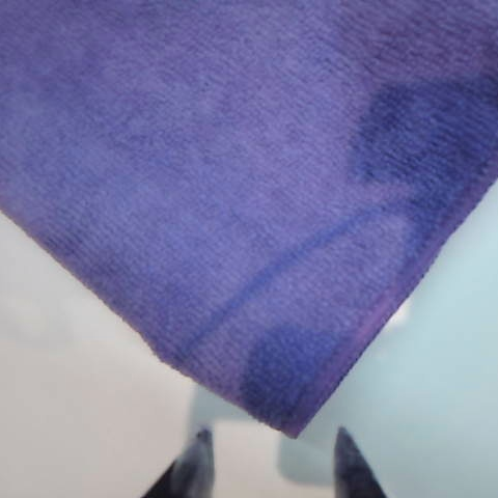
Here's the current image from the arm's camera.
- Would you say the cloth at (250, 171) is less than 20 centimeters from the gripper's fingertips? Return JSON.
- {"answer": true}
